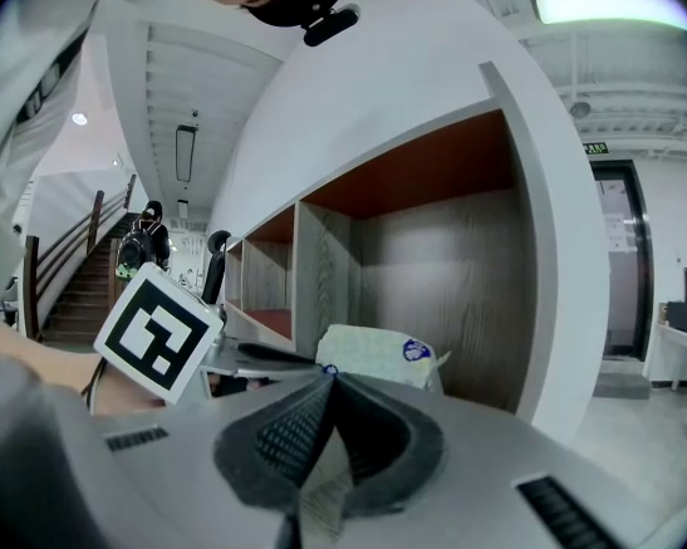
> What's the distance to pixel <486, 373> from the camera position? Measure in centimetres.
18.1 centimetres.
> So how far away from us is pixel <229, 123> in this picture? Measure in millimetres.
1579 millimetres.
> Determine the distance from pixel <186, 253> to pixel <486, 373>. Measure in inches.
201.8 inches.
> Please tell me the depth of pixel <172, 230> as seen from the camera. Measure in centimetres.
337.1 centimetres.
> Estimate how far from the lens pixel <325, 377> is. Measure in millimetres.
98 millimetres.
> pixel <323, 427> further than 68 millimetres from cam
Yes.
